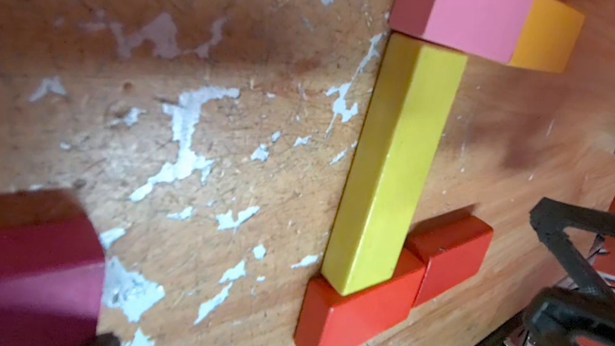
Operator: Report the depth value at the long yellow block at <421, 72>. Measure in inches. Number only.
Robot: 5.3
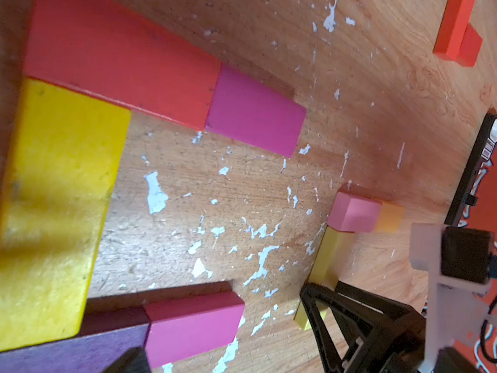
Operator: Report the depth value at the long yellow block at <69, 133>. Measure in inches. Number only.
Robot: 3.8
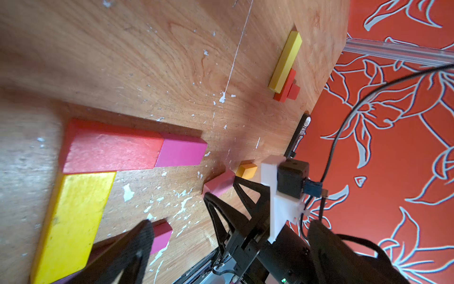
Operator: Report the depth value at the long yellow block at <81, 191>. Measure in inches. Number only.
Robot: 4.3
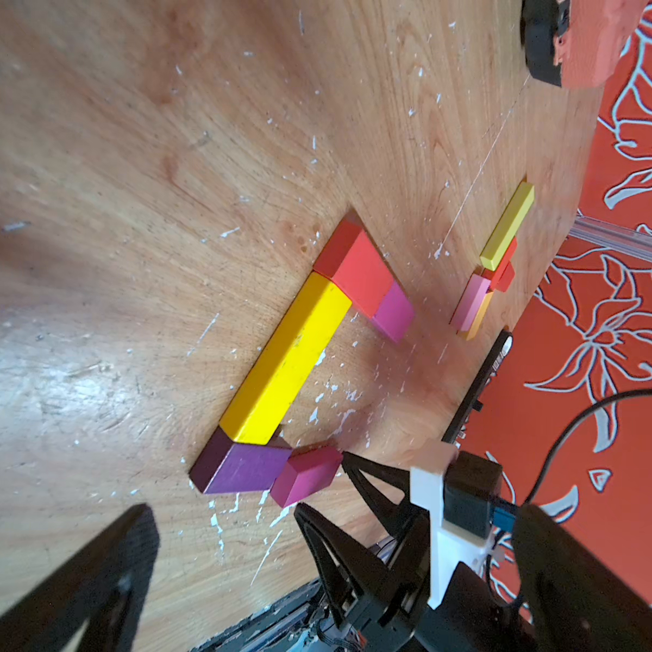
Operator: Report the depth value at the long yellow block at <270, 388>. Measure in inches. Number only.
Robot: 7.3
